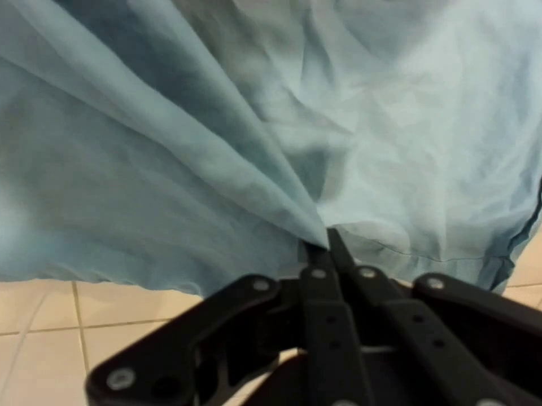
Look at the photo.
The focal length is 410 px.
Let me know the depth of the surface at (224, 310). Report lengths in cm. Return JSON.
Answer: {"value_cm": 10.7}
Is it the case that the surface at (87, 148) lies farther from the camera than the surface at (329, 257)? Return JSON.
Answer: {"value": true}
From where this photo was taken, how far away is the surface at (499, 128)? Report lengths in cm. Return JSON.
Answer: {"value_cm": 27.3}
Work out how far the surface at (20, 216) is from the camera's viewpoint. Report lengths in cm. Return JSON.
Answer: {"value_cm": 22.7}
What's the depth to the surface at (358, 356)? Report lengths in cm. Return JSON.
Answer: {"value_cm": 8.6}
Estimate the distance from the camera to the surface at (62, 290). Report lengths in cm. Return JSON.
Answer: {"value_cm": 27.9}
